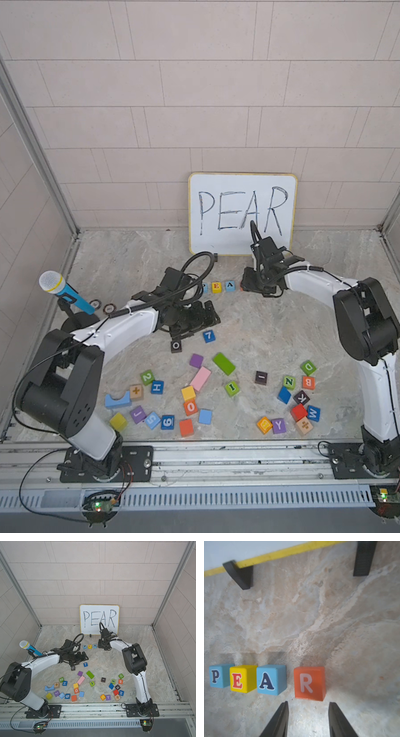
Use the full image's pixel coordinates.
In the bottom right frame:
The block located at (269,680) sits 4.9 inches from the camera.
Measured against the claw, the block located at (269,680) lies left.
